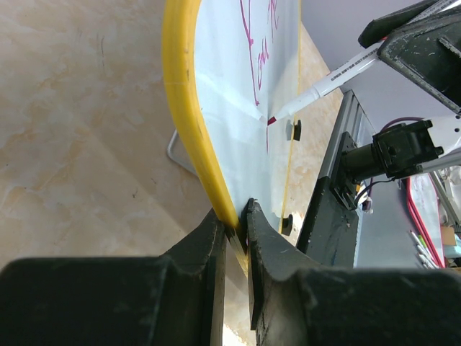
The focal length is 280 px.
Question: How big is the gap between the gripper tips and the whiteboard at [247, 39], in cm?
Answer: Estimated at 8.2 cm.

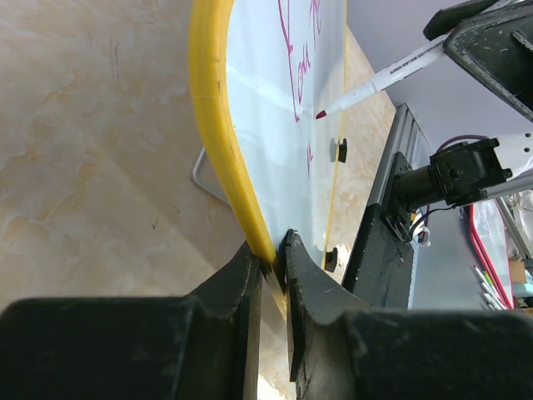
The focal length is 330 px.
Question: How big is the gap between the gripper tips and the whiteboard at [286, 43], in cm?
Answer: Estimated at 8.2 cm.

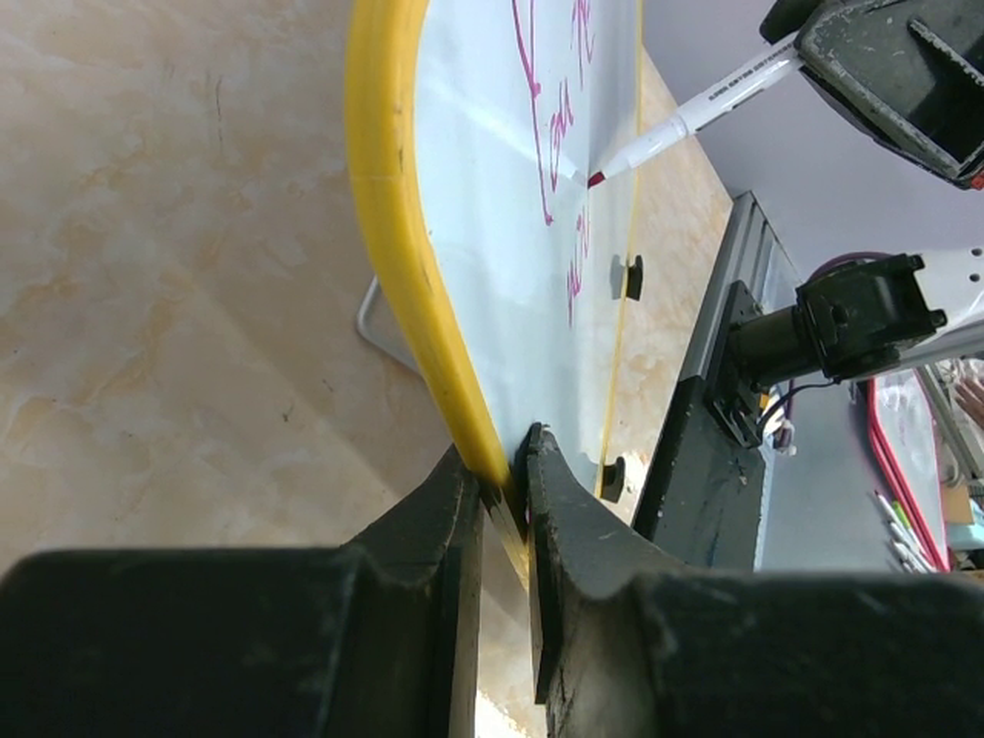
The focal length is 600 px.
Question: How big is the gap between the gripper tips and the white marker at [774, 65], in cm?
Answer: Estimated at 14.7 cm.

